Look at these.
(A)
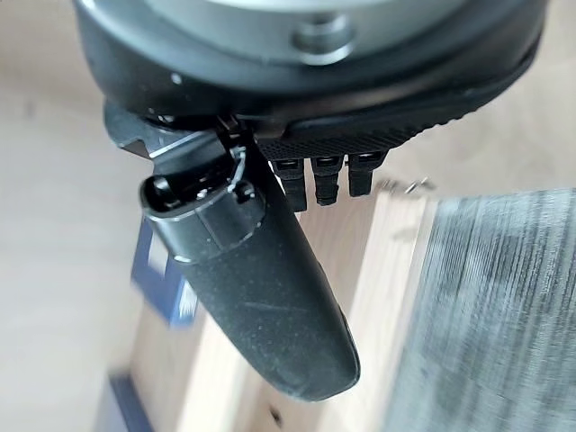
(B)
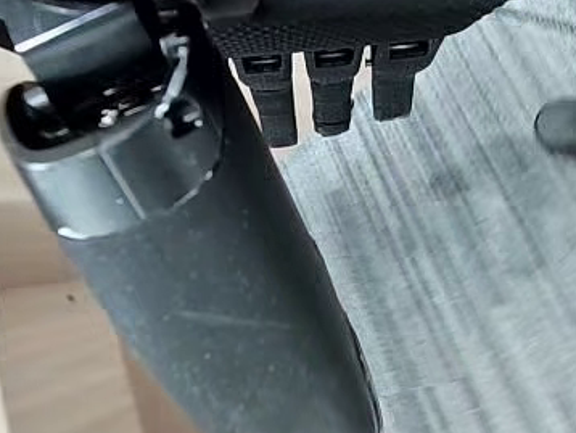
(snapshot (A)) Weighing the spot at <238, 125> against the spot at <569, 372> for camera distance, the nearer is the spot at <238, 125>.
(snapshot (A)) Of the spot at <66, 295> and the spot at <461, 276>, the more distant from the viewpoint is the spot at <461, 276>.
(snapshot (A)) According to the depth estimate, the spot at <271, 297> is 6.0 centimeters from the camera.
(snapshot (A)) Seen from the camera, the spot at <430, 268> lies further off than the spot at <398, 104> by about 50.8 centimeters.
